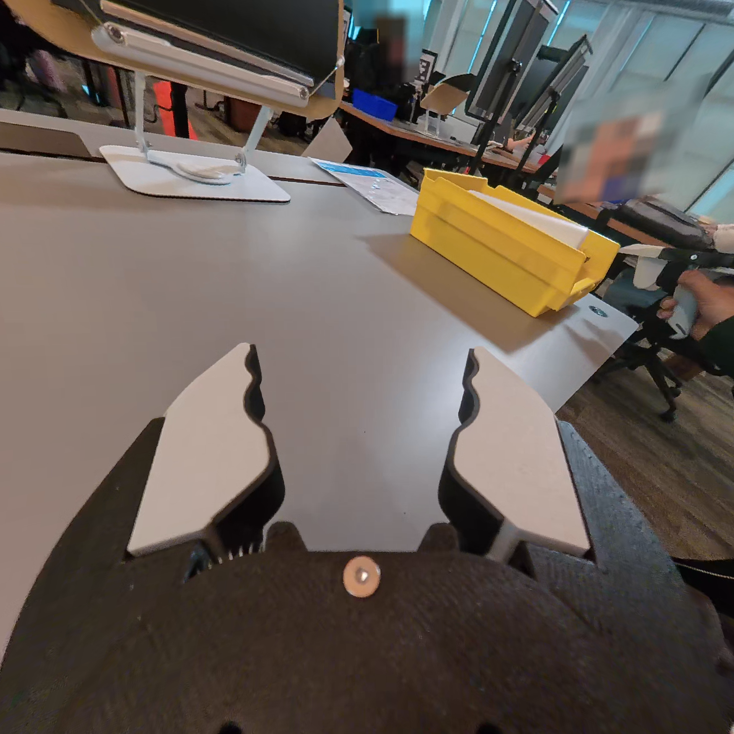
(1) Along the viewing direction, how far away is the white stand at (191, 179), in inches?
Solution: 17.2 inches.
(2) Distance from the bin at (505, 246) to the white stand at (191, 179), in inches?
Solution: 18.0 inches.
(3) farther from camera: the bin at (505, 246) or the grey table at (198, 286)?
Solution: The bin.
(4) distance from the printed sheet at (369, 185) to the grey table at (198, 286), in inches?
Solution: 22.7 inches.
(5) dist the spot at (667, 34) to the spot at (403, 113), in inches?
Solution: 205.2 inches.
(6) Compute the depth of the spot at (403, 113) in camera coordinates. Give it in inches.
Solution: 100.6 inches.
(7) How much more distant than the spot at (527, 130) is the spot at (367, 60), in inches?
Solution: 36.5 inches.
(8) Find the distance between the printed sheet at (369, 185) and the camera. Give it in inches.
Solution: 28.2 inches.
